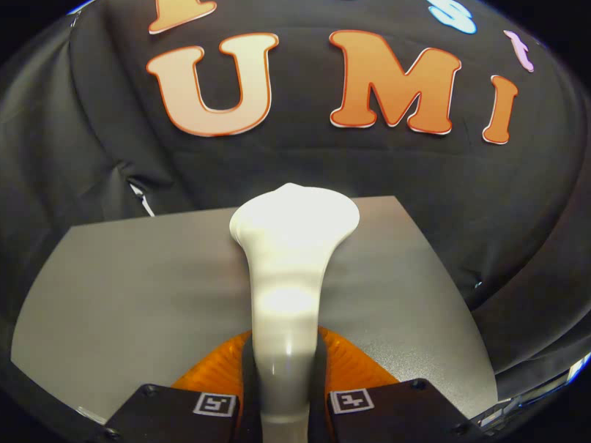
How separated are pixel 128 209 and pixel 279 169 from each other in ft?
1.80

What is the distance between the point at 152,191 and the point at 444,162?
1.00 metres

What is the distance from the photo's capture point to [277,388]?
8.2 cm

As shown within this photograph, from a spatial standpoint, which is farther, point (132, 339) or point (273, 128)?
point (273, 128)

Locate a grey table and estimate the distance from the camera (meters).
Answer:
(129,296), 0.172 meters

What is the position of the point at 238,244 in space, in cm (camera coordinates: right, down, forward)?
(-5.5, 2.6, 22.7)

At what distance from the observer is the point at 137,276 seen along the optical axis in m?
0.19

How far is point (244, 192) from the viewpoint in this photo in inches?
29.83

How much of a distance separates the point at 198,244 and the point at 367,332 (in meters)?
0.18

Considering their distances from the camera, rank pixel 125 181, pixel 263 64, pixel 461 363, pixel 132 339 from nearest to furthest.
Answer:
pixel 461 363 → pixel 132 339 → pixel 263 64 → pixel 125 181

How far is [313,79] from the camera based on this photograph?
1.577 feet

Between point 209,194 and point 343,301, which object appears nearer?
point 343,301

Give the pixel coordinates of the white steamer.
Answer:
[288,289]

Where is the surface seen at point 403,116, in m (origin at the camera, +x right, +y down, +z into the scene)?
(0.289, -0.319, 0.531)

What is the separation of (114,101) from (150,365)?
0.79m

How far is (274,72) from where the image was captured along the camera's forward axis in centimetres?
47.1

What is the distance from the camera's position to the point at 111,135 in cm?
54.8

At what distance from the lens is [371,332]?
0.15 meters

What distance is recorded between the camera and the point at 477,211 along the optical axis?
729mm
